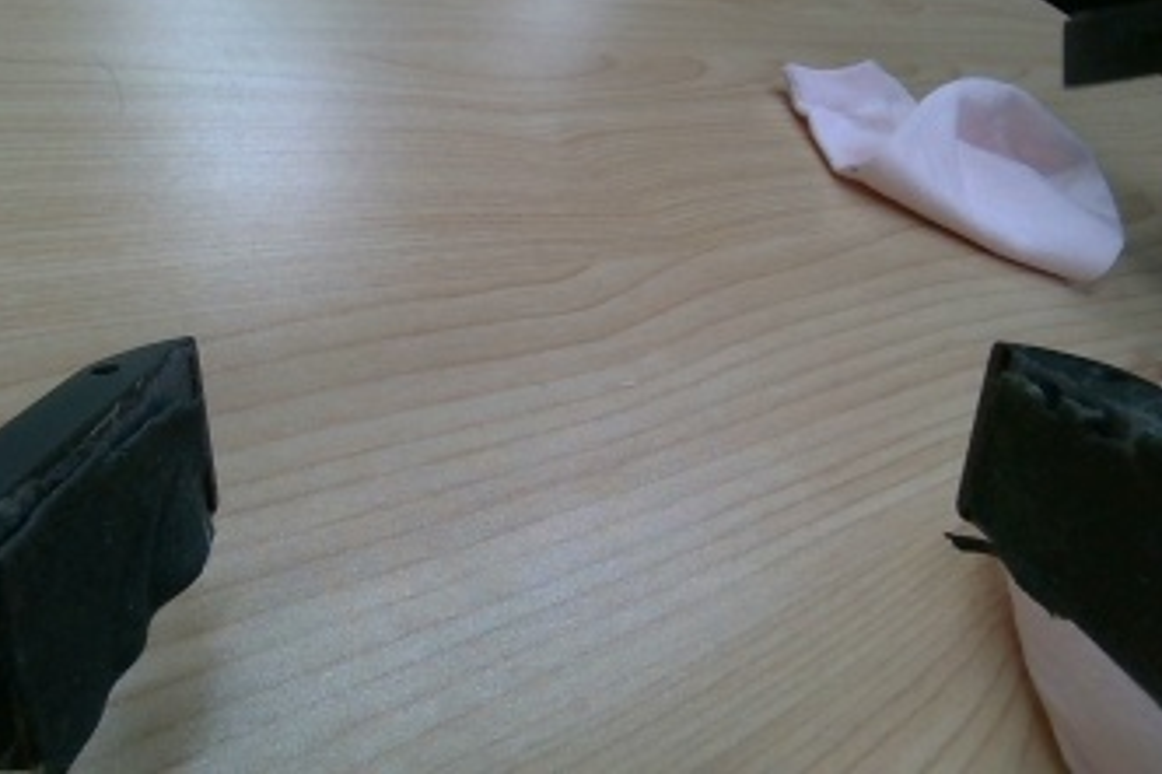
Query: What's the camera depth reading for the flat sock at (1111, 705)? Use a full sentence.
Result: The photo places the flat sock at (1111, 705) at a depth of 10.8 cm.
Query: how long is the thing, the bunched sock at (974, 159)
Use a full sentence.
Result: End to end, the bunched sock at (974, 159) spans about 12.5 cm.
